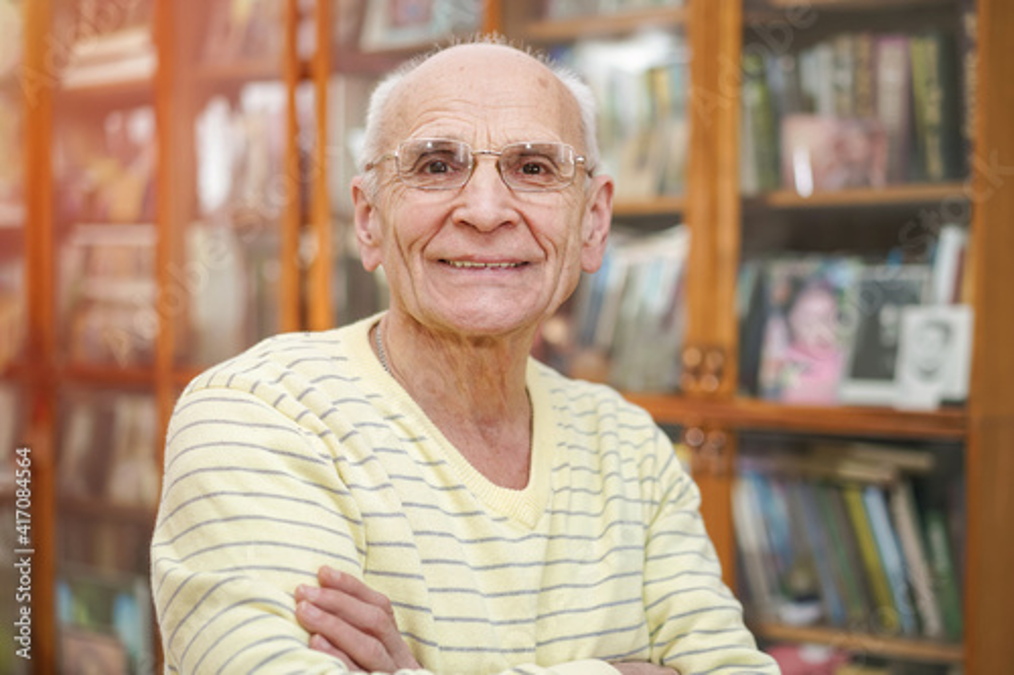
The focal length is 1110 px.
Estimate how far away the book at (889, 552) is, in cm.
245.5
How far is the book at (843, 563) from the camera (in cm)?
251.8
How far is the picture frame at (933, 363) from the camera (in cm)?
236.9
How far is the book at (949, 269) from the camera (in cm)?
238.7
